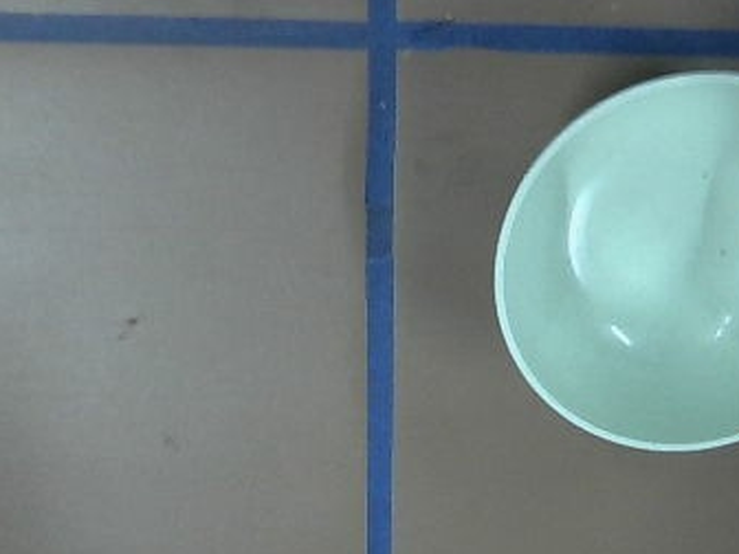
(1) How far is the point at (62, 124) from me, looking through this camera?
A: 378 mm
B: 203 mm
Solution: A
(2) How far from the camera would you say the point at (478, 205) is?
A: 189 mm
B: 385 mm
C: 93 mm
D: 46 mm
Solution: B
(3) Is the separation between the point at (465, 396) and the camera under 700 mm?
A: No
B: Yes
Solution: B
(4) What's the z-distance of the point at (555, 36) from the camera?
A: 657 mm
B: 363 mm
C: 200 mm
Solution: B
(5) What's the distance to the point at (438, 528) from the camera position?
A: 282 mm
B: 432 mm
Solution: B
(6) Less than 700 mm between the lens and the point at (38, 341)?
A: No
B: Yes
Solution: B
